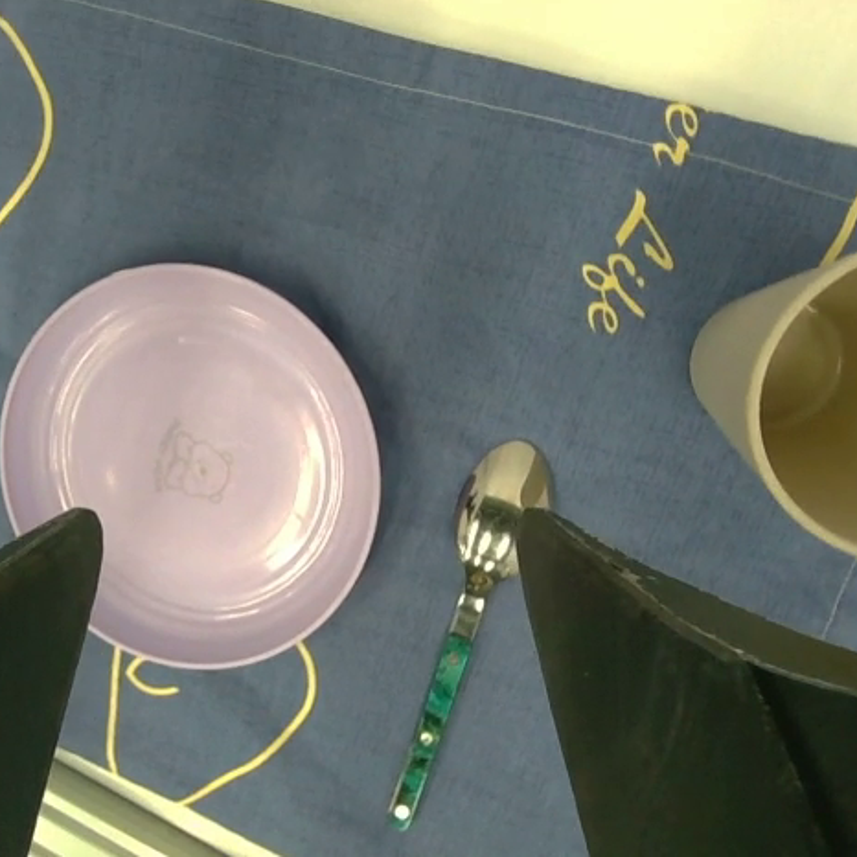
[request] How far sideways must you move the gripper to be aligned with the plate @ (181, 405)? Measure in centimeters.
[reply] Approximately 6.9 cm to the left.
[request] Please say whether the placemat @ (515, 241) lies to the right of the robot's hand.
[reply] yes
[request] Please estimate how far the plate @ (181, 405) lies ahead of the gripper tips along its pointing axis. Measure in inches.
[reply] About 6.4 in along the axis.
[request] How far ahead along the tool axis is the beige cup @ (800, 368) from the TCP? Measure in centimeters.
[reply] Looks like 12.6 cm.
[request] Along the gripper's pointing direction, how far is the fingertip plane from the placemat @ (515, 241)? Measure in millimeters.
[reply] The placemat @ (515, 241) is 184 mm ahead.
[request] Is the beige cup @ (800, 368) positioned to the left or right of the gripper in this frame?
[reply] Right, I think.
